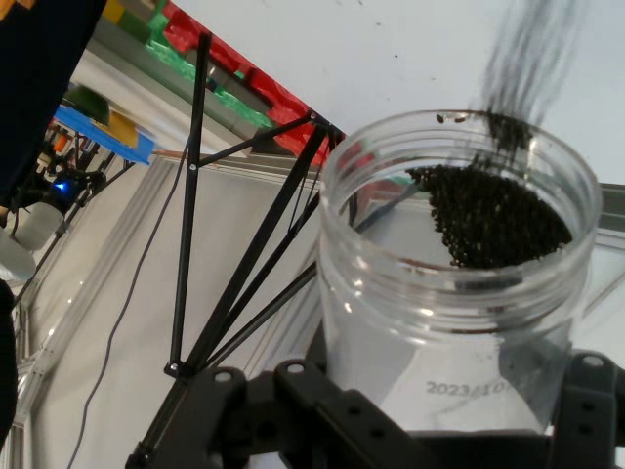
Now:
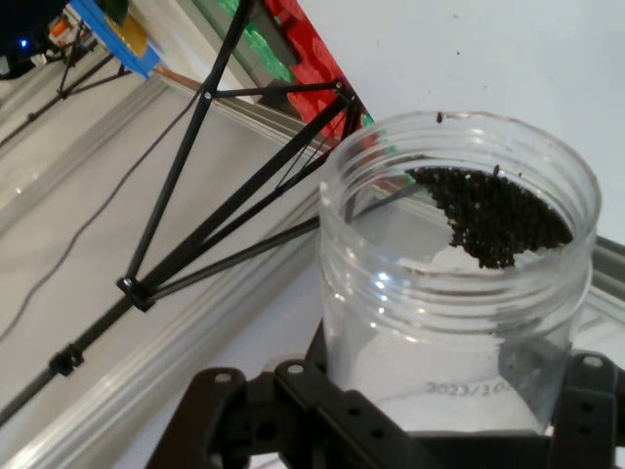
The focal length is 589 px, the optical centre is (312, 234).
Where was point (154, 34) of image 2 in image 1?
[140, 122]
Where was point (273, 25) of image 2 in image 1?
[235, 81]
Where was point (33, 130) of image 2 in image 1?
[65, 244]
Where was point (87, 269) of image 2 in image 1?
[147, 359]
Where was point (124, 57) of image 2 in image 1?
[121, 151]
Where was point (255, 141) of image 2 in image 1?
[262, 189]
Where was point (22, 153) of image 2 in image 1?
[62, 268]
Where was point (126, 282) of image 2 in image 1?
[173, 367]
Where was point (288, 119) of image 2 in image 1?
[282, 160]
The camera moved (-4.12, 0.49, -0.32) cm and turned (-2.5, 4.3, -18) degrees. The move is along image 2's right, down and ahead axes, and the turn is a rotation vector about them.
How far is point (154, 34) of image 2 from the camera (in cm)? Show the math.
In image 1: (140, 122)
Lens distortion: small
Corrected for the turn = (140, 122) rotated by (2.5, -4.3, 18) degrees = (138, 36)
Parallax in x = 138 - 154 = -16 px
Pixels from centre = 138 - 312 = -174 px
Depth = (focal length * move right - pixels from centre * move ahead) / parallax = (589 * (-4.12) - (-174) * (-0.32)) / (-16) = (-2426.68 - 55.68) / (-16) = -2482.36 / (-16) = 155.1 cm
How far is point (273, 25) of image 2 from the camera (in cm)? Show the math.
In image 1: (235, 81)
Lens distortion: small
Corrected for the turn = (235, 81) rotated by (2.5, -4.3, 18) degrees = (246, 28)
Parallax in x = 246 - 273 = -27 px
Pixels from centre = 246 - 312 = -66 px
Depth = (focal length * move right - pixels from centre * move ahead) / parallax = (589 * (-4.12) - (-66) * (-0.32)) / (-27) = (-2426.68 - 21.12) / (-27) = -2447.8 / (-27) = 90.7 cm
